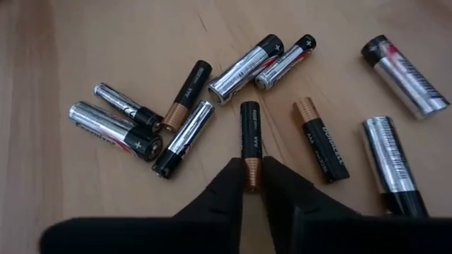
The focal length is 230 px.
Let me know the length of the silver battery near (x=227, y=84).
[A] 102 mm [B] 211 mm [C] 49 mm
C
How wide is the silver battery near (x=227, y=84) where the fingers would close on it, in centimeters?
1.2 cm
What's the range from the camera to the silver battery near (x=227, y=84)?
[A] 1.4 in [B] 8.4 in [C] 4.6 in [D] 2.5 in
C
